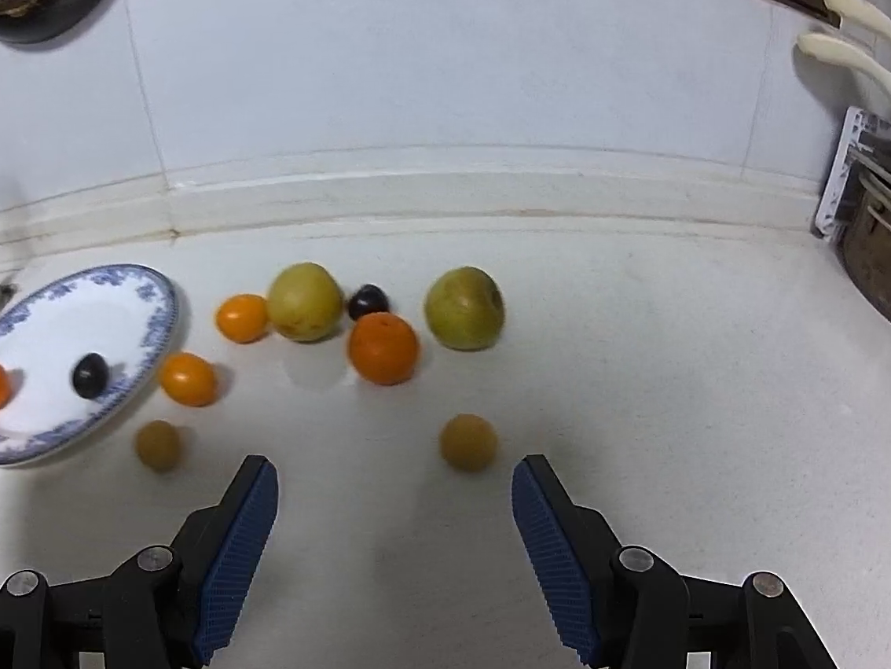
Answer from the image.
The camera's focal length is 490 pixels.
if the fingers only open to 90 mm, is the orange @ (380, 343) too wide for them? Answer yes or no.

No

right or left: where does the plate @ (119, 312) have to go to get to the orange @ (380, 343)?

Right

